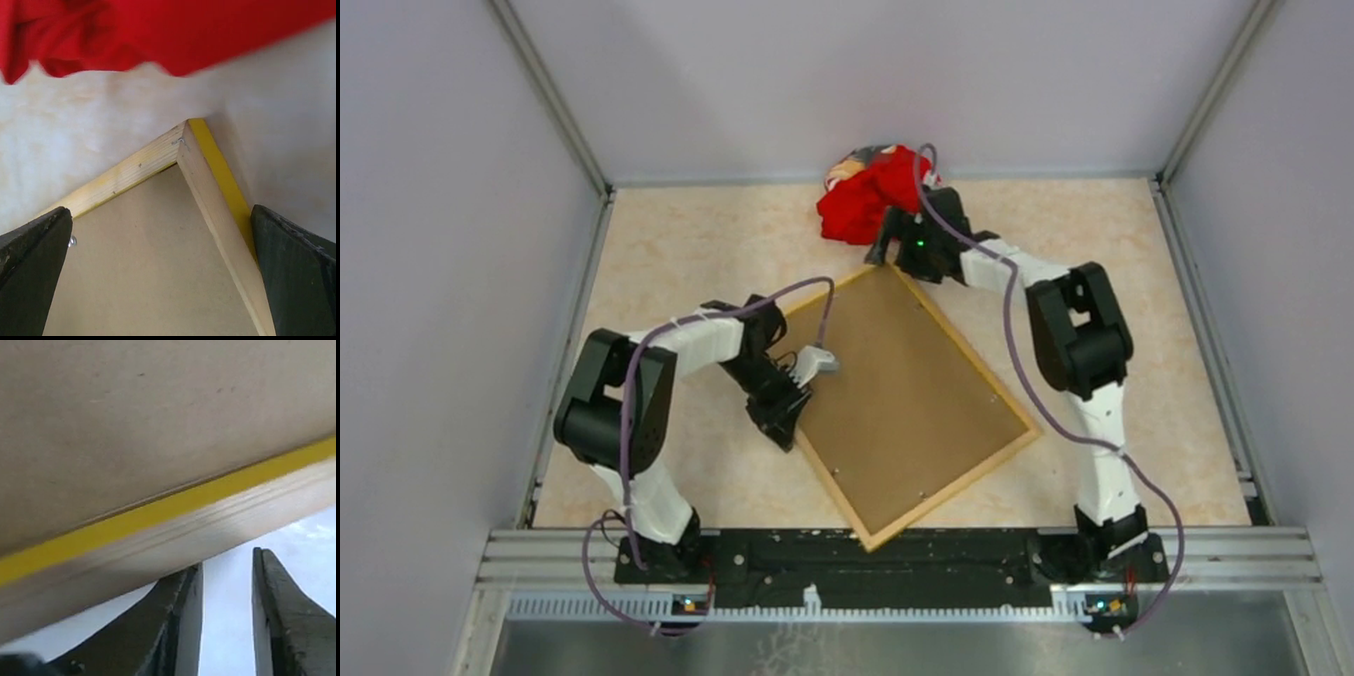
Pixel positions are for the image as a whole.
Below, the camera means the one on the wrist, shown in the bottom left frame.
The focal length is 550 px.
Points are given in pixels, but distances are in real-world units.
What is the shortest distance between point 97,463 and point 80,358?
0.024m

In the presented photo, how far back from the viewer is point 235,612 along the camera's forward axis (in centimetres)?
17.3

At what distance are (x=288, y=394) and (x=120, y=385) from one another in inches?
1.82

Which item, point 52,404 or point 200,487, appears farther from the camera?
point 200,487

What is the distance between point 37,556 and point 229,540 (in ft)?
0.167

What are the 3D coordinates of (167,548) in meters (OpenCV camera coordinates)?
(0.000, 0.010, 0.140)

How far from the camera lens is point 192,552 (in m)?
0.145

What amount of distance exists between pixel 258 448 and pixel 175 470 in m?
0.024

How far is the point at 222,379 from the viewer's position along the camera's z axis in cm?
12.6

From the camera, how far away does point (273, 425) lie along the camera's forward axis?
0.140 metres

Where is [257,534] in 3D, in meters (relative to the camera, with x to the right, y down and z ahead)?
(0.025, 0.008, 0.153)

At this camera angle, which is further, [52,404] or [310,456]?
[310,456]

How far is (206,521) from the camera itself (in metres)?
0.141

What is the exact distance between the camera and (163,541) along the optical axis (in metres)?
0.138

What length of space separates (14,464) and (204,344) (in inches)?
1.89

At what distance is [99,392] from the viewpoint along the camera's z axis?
11.5cm

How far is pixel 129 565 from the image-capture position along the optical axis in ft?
0.450

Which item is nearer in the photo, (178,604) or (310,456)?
(178,604)

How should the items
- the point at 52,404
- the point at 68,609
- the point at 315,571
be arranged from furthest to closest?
the point at 315,571 > the point at 68,609 > the point at 52,404

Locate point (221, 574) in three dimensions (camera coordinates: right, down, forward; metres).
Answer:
(0.016, 0.019, 0.162)

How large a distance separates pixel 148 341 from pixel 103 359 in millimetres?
10

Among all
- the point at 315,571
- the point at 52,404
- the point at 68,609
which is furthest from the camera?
the point at 315,571

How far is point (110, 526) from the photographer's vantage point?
0.435 feet
